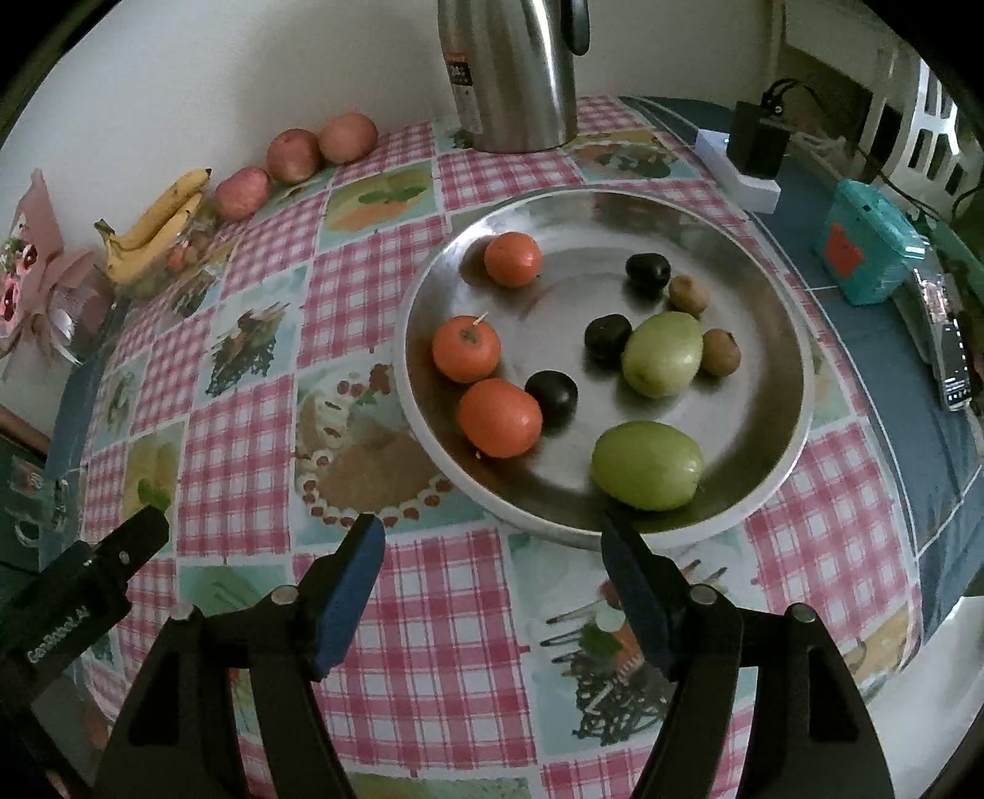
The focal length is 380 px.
Is the orange at (500, 417) too wide for fingers limited to a 2 cm opening? (Y/N)
Answer: Y
The orange at (500, 417) is the destination. Which way should the metal bowl at (749, 420) be pushed: left or right?
Answer: Left
